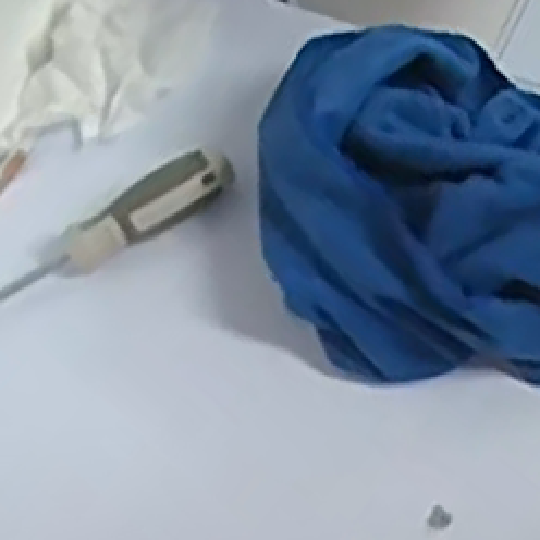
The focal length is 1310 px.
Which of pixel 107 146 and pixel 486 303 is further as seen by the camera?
pixel 107 146

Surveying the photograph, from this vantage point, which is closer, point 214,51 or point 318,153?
point 318,153

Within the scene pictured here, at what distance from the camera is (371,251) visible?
0.56m

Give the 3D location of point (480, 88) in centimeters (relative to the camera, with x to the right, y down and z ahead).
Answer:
(10.3, -8.9, 63.4)

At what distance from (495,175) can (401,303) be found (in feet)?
0.23

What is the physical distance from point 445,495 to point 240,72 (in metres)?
0.26

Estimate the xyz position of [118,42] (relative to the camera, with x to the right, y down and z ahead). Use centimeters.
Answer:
(-8.0, -12.1, 69.9)

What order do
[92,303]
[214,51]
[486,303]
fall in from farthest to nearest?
[214,51] > [92,303] > [486,303]

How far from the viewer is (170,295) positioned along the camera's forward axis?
63.0cm

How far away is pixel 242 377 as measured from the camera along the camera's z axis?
61.5cm

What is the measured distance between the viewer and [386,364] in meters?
0.59

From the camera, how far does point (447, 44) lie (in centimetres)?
63.3

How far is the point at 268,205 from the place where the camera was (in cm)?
59.5

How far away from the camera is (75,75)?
26.61 inches

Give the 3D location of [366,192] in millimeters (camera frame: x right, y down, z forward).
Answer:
(42, -33, 565)

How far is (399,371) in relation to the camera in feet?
1.94

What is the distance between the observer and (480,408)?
58.9 centimetres

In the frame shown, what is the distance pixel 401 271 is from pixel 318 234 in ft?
0.14

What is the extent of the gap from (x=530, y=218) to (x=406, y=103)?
0.08m

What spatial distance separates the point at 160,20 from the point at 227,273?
159mm

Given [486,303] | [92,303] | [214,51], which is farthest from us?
[214,51]

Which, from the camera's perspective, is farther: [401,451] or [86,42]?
[86,42]

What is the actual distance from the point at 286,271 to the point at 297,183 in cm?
3.9
